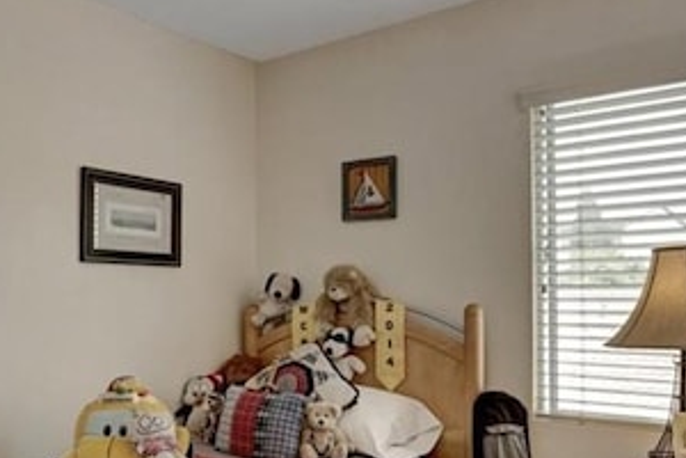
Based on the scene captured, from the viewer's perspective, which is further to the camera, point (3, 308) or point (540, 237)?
point (540, 237)

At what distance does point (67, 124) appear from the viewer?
2346 millimetres

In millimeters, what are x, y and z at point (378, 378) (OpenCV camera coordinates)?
(130, 608, 2730)

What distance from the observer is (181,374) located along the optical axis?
2735 millimetres

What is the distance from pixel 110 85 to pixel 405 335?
1.50 metres

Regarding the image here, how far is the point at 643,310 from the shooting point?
2.01 meters

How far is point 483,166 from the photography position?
8.77ft

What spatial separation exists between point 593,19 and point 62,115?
1.85 metres

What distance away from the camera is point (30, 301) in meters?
2.15

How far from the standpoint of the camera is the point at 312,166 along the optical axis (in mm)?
3085

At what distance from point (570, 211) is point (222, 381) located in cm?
147

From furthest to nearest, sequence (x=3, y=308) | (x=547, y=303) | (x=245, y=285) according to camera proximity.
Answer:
(x=245, y=285) > (x=547, y=303) > (x=3, y=308)

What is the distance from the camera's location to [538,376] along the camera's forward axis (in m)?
2.49

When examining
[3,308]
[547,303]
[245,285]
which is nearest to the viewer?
[3,308]

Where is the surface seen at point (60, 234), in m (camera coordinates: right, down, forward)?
(-1.01, 0.02, 2.28)

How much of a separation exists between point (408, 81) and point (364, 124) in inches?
9.5

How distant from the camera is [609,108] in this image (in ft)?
8.12

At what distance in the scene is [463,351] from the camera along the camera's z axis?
259 centimetres

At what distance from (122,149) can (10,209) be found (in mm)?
564

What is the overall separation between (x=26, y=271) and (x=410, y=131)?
5.18 ft

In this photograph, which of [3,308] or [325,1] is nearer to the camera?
[3,308]

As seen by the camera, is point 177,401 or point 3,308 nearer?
point 3,308

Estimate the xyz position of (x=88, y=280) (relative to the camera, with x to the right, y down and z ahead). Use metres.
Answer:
(-0.94, 0.19, 2.37)
